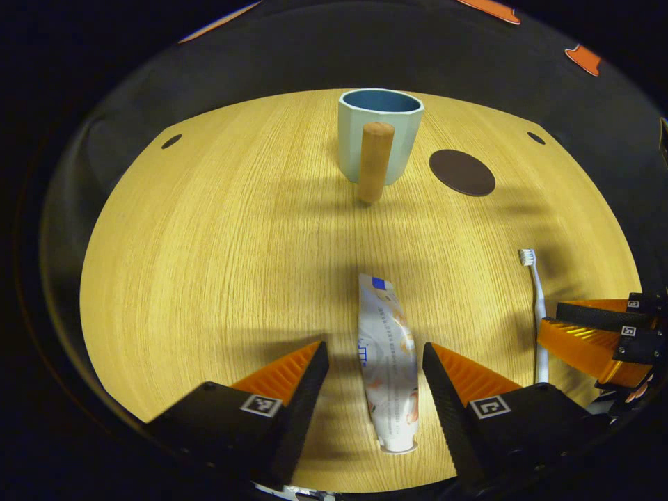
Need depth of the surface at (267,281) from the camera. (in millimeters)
~195 mm
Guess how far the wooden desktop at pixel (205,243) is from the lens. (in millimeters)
~223 mm
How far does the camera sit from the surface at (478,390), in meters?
~0.066 m
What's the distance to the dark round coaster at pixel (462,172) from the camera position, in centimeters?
~23.9 cm
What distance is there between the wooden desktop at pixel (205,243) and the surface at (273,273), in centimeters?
~9.9 cm
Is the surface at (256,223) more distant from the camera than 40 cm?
no
